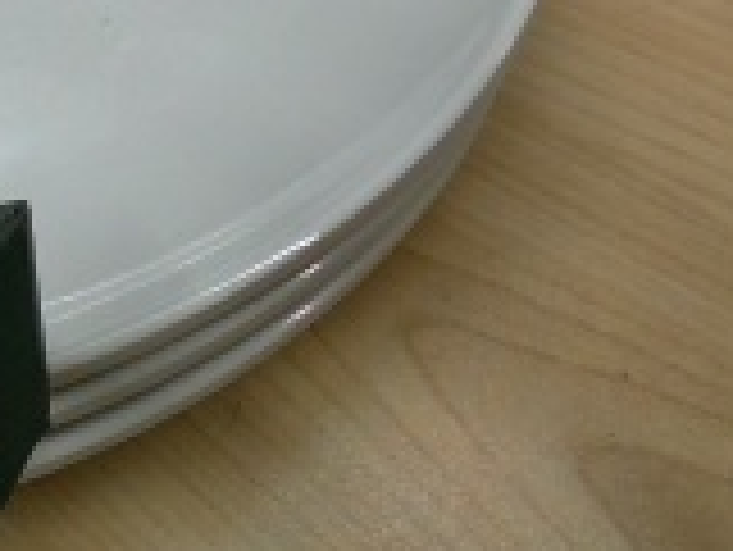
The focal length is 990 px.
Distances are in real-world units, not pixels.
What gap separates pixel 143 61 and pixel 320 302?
0.155ft

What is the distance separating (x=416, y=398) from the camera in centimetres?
13.4

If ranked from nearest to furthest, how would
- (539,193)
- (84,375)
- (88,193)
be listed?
(84,375)
(88,193)
(539,193)

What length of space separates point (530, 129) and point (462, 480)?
58 millimetres

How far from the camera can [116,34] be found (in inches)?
5.86

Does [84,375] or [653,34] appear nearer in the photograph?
[84,375]

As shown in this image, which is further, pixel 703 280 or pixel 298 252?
pixel 703 280

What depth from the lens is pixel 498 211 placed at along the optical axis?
0.489ft

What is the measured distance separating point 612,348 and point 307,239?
0.151 ft

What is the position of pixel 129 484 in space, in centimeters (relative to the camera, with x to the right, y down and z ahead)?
(-3.0, 2.6, 12.7)

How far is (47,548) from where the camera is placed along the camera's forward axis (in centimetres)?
12.3

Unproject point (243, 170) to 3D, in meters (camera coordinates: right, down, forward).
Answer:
(-0.017, -0.015, 0.138)

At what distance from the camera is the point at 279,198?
13.2 cm

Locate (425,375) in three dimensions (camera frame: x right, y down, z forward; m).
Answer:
(0.008, 0.013, 0.135)

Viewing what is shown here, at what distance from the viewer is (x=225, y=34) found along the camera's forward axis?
0.486ft

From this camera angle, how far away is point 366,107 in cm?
13.8

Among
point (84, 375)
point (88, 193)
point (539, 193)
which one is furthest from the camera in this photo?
point (539, 193)

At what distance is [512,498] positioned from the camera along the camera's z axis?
127 mm

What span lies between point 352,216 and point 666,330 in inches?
1.91

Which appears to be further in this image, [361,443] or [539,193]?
[539,193]

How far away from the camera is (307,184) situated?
132 millimetres

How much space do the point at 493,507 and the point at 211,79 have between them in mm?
70

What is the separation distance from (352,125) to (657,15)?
0.067 m
